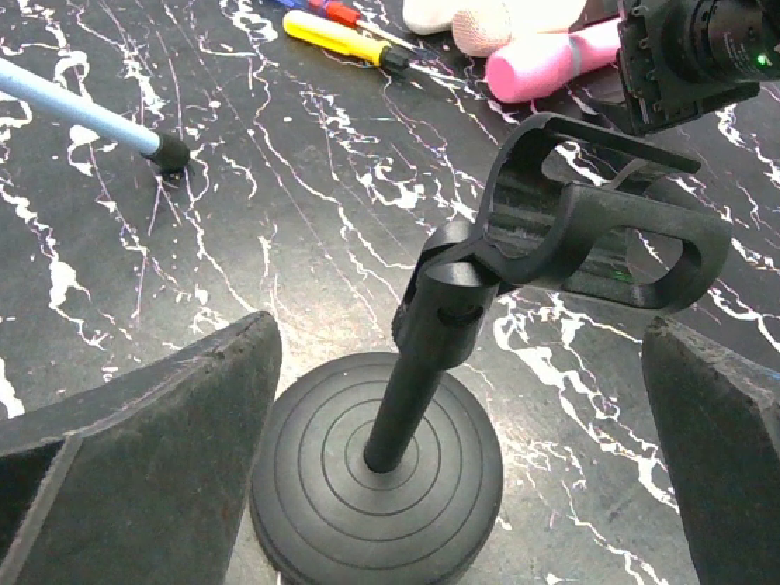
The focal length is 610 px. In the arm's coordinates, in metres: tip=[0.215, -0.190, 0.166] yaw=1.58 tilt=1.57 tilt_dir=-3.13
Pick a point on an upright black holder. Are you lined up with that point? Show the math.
Upright black holder: at (377, 487)
Spot straight below the gripper: (459, 327)
Offset right in the picture ≈ -0.009 m
Offset up in the picture ≈ 0.011 m, ignoring height (the point only appears below the landing spot because of the viewpoint)
Picture right, in the arm's axes = (cos(yaw), sin(yaw)) = (cos(1.58), sin(1.58)) = (-0.009, 1.000)
Picture up, in the arm's axes = (-sin(yaw), cos(yaw)) = (-1.000, -0.009)
Move = offset right × picture right + offset up × picture up = -0.009 × (-0.009, 1.000) + 0.011 × (-1.000, -0.009) = (-0.011, -0.009) m
Target = tip + move = (0.215, -0.190) + (-0.011, -0.009) = (0.204, -0.199) m
Length of the move = √((-0.011)² + (-0.009)²) = 0.014 m
Lined up (within 0.02 m)? 0.014 < 0.02, so yes
